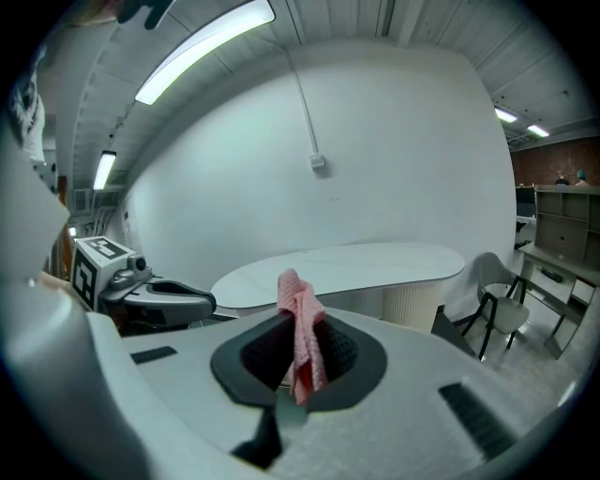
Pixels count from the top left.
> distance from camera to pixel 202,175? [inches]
44.7 inches.
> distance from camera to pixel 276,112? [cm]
87.5 centimeters.
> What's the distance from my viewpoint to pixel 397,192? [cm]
81.2 centimeters.
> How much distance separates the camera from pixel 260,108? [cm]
89.3 centimeters.
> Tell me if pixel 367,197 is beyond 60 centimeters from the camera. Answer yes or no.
Yes.
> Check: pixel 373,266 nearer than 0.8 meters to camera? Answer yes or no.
Yes.
